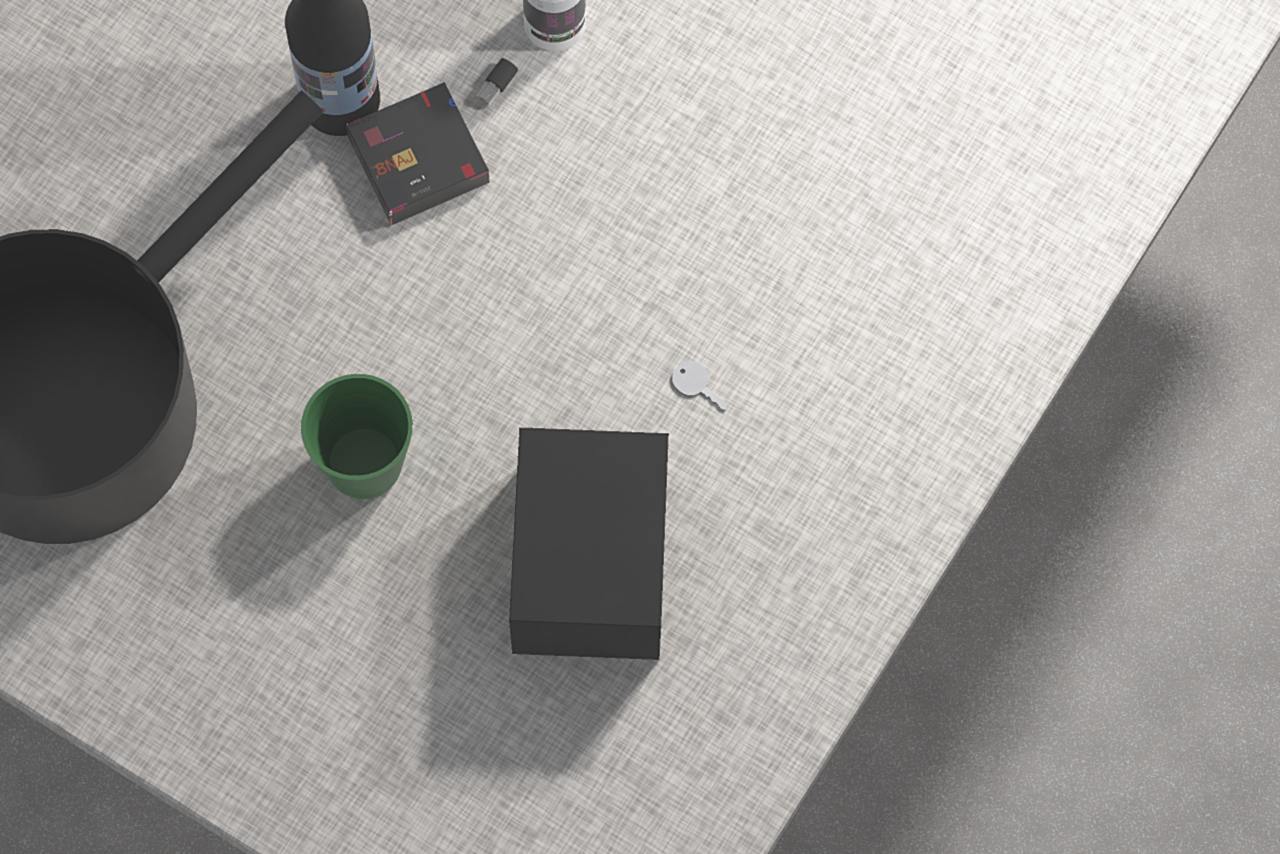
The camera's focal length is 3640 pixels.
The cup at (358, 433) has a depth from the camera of 263 cm.
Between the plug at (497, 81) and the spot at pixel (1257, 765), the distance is 108 cm.
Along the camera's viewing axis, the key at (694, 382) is 264 cm out.
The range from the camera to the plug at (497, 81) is 271 cm.
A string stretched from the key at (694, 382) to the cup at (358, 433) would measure 25 cm.
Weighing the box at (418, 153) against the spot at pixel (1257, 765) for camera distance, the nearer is the box at (418, 153).
